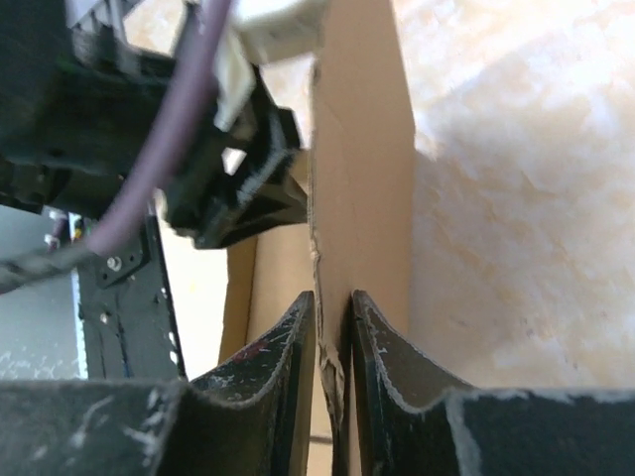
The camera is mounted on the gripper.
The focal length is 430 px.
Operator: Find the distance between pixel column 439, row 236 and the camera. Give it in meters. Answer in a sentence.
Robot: The distance from the camera to pixel column 439, row 236 is 0.279 meters.
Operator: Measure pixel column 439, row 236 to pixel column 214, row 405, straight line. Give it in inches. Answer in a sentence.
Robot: The direct distance between pixel column 439, row 236 and pixel column 214, row 405 works out to 10.1 inches.
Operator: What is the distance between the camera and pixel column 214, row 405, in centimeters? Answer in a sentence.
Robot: The camera sees pixel column 214, row 405 at a depth of 4.0 centimeters.
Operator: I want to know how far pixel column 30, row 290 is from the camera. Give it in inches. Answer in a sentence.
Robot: The distance between the lens and pixel column 30, row 290 is 20.4 inches.
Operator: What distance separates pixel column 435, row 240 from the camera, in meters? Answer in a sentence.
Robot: From where the picture was taken, pixel column 435, row 240 is about 0.280 meters away.
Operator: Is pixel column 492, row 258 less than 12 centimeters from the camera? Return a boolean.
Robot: false
